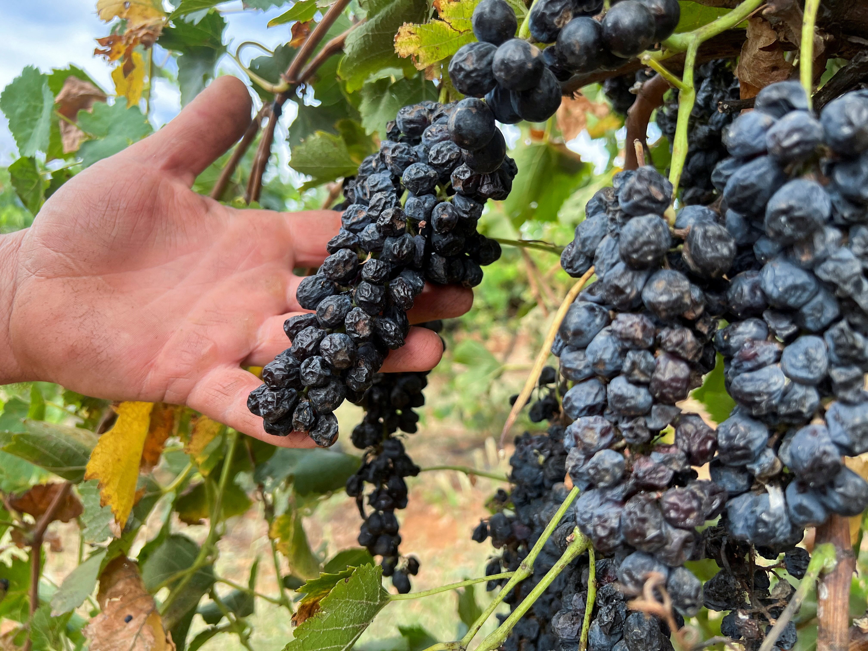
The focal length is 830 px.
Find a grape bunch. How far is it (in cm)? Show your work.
Position in the image: (642, 389)
Endpoints: (642, 646), (646, 167)
Size in the image = sqrt((646 - 642)^2 + (646 - 167)^2) = 479 px
Actual size: about 15.0 cm
Distance = focal length * actual size / size in the image = 830 * 15.0 / 479 = 26.0 cm
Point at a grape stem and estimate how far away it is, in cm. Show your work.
Position in the image: (543, 353)
Endpoints: (500, 444), (592, 266)
Size in the image = sqrt((592 - 500)^2 + (444 - 266)^2) = 200 px
Actual size: about 7.4 cm
Distance = focal length * actual size / size in the image = 830 * 7.4 / 200 = 30.7 cm
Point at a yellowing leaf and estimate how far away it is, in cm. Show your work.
Position in the image: (121, 458)
Endpoints: (118, 525), (133, 402)
Size in the image = sqrt((133 - 118)^2 + (525 - 402)^2) = 124 px
Actual size: about 7.3 cm
Distance = focal length * actual size / size in the image = 830 * 7.3 / 124 = 48.9 cm
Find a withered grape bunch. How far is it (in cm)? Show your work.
Position in the image: (388, 260)
Endpoints: (276, 435), (484, 104)
Size in the image = sqrt((484 - 276)^2 + (435 - 104)^2) = 391 px
Actual size: about 17.1 cm
Distance = focal length * actual size / size in the image = 830 * 17.1 / 391 = 36.3 cm
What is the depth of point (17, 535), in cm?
60.2
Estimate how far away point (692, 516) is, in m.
0.250
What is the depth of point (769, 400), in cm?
24.9
